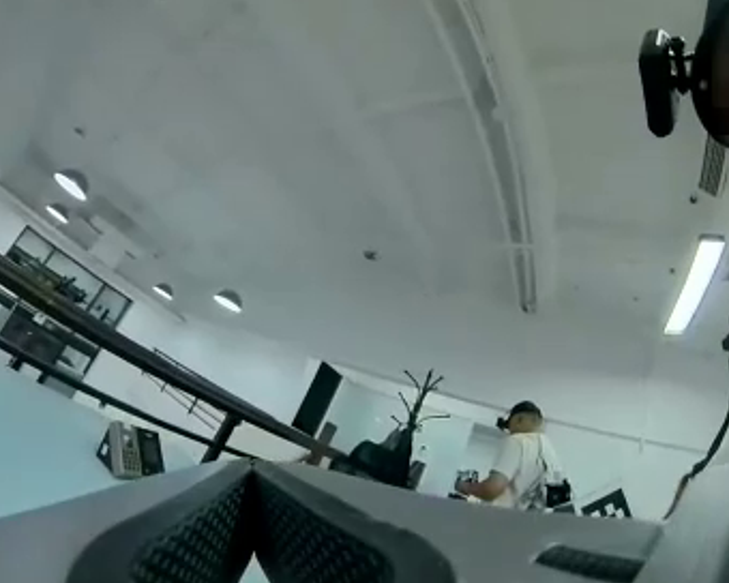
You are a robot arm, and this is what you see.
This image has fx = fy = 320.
(1) Quick check: how far is point x=159, y=159 from the white ceiling seen at x=281, y=3? Roughly is fine.
Solution: 2.4 m.
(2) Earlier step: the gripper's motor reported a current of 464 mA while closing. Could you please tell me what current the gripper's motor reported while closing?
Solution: The gripper's motor reported a current of 464 mA.
(3) Tell me how much more distant point x=269, y=208 is than point x=322, y=566. Roughly is fine.
Solution: 3.6 m.
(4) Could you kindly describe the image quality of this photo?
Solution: Tilted, slightly soft and grainy
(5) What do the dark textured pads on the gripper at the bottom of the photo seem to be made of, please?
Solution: They seem to be made of rubber or a similar flexible plastic.
(6) The white ceiling seen at x=281, y=3 further away than point x=159, y=159? Yes or no?
Solution: No.
(7) Say how much deeper point x=110, y=101 sits than point x=114, y=58. Roughly is fine.
Solution: 0.4 m.
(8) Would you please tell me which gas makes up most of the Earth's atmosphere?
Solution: Nitrogen makes up most of the Earth's atmosphere.
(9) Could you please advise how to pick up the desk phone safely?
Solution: Grip it gently by the sides of its body, keeping the handset in place and watching for any attached cord.
